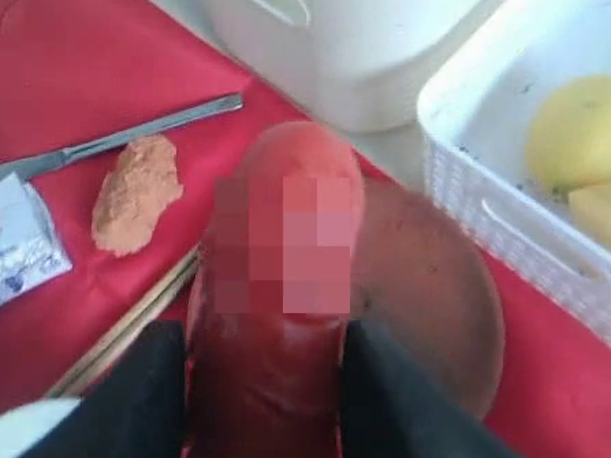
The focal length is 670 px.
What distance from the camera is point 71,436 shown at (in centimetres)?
7.6

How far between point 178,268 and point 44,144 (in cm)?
12.2

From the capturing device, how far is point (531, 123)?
1.134 ft

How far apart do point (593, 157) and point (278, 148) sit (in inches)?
9.76

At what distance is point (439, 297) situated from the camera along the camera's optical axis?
1.105 feet

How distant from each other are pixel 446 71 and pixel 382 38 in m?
0.034

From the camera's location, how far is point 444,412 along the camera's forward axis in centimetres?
8.5

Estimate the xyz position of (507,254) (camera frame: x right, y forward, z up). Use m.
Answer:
(0.097, 0.336, -0.012)

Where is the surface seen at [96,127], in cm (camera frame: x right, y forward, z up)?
(-12.6, 39.6, 6.1)

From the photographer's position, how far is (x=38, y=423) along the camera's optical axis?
288 mm

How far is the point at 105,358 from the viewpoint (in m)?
0.342

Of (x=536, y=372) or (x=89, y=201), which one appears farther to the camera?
(x=89, y=201)

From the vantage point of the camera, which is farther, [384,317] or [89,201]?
[89,201]

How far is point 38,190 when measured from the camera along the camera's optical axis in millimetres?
385

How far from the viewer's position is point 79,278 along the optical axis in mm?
359

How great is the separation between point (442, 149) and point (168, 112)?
0.587 feet

